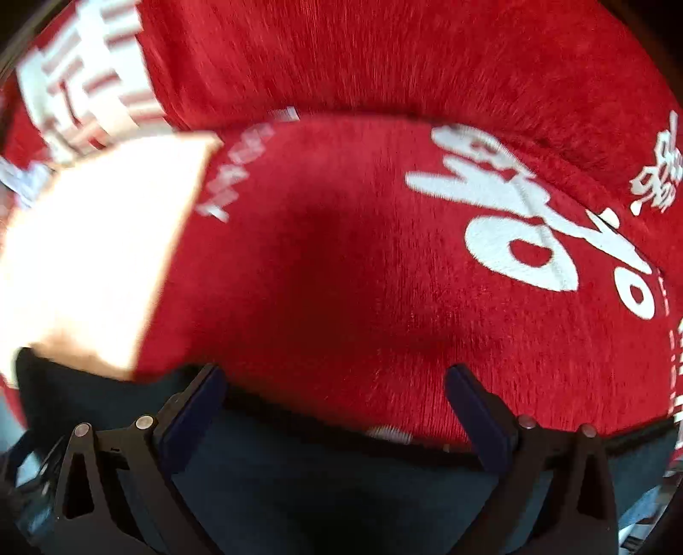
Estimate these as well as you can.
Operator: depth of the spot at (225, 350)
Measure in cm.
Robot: Around 13.7 cm.
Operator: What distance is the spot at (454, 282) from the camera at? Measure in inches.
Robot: About 5.8 in.
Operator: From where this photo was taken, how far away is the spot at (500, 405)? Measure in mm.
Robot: The depth is 71 mm.
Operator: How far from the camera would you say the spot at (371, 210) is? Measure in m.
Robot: Its depth is about 0.171 m.
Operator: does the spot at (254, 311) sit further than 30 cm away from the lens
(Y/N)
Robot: N
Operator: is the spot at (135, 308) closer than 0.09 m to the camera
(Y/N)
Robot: N
